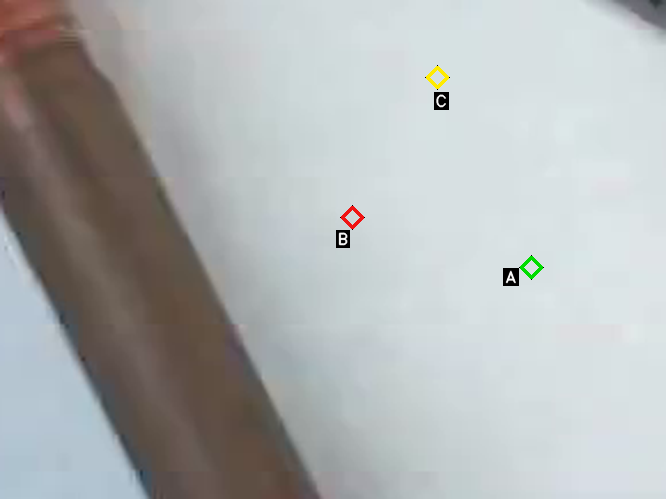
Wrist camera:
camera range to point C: 15.4 centimetres
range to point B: 15.2 centimetres
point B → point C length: 2.4 centimetres
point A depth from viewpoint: 15.3 centimetres
